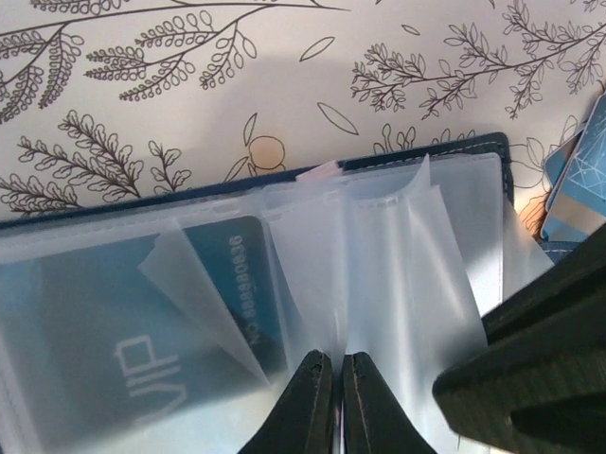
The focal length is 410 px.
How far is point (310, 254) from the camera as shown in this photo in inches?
4.05

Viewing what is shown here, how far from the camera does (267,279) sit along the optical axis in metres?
0.103

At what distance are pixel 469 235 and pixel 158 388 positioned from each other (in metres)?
0.098

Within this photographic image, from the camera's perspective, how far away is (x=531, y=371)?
7.0cm

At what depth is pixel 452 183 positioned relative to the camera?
0.405 feet

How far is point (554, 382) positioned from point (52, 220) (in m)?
0.109

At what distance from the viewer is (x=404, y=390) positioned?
0.108 meters

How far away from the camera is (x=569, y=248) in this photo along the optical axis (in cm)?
14.2

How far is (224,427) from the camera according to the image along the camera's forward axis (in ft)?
0.350

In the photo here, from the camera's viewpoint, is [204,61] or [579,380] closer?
[579,380]

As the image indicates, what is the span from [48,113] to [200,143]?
1.27 inches

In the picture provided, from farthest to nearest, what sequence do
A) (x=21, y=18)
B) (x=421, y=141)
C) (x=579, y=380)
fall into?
(x=421, y=141)
(x=21, y=18)
(x=579, y=380)

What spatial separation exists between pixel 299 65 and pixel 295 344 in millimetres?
72

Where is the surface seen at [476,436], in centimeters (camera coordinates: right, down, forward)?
(3.8, 4.6, 8.6)

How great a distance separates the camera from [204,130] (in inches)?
4.03

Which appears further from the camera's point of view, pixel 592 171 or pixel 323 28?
pixel 592 171

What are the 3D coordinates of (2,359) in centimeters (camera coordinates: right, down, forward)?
(-6.5, 2.9, 9.3)

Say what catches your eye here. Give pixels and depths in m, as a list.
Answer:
- blue card marked VIP (118, 351): 0.097 m
